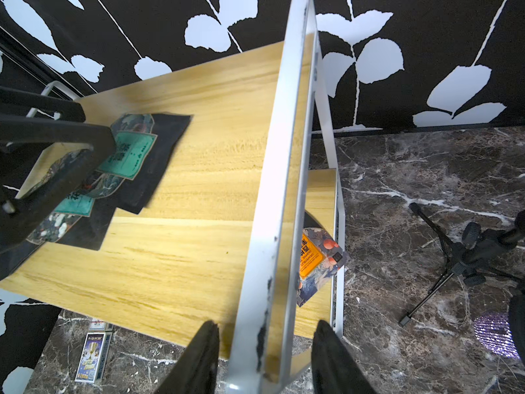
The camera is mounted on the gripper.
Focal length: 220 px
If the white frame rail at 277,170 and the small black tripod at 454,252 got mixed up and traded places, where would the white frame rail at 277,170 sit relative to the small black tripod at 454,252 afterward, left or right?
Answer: Right.
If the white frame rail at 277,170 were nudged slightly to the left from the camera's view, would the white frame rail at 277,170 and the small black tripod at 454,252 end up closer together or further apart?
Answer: Further apart.
